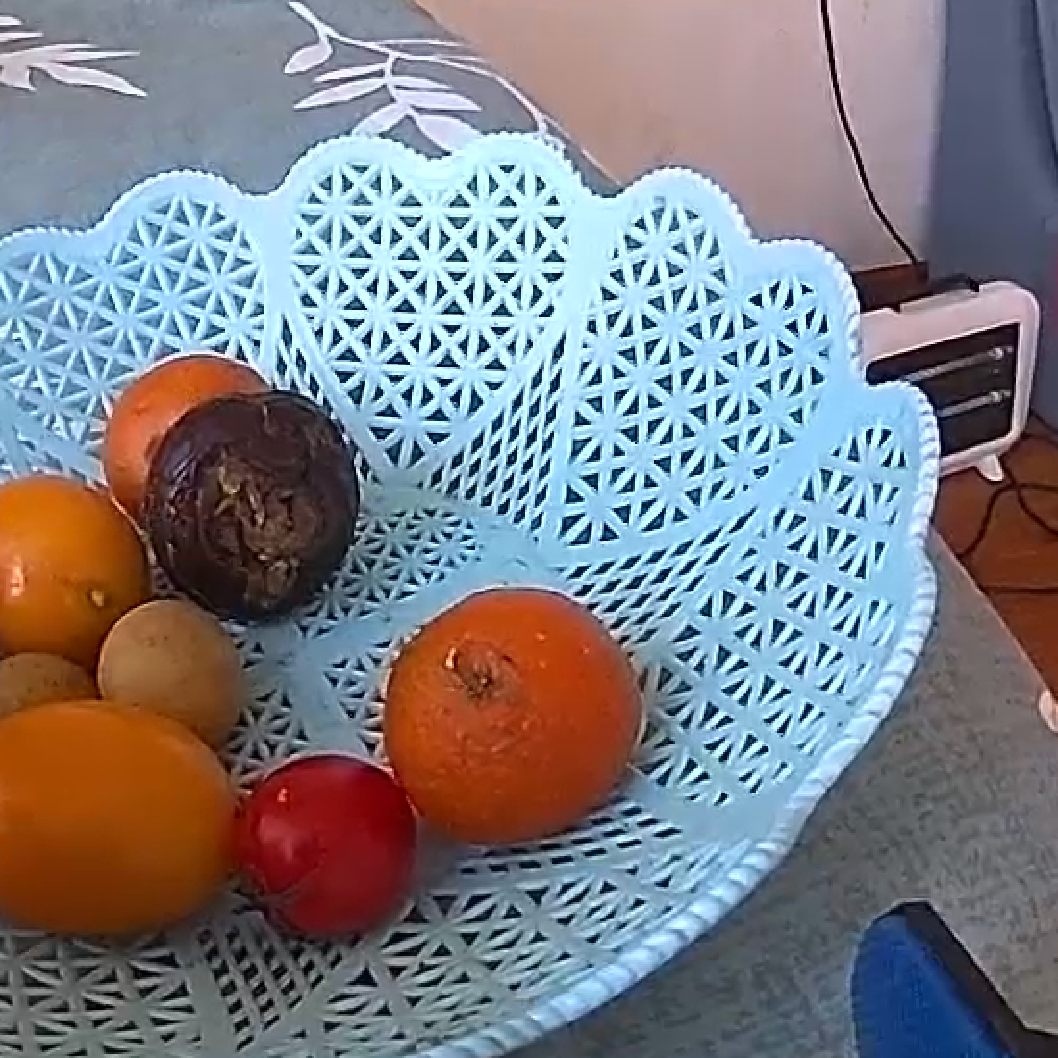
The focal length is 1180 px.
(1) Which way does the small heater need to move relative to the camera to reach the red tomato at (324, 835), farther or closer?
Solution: Closer.
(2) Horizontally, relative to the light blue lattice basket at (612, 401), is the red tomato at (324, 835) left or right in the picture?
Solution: Left.
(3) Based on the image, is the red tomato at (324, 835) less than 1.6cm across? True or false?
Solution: False.
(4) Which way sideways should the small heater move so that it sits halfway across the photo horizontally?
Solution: Left.
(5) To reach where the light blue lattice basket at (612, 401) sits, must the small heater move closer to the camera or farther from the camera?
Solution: Closer.
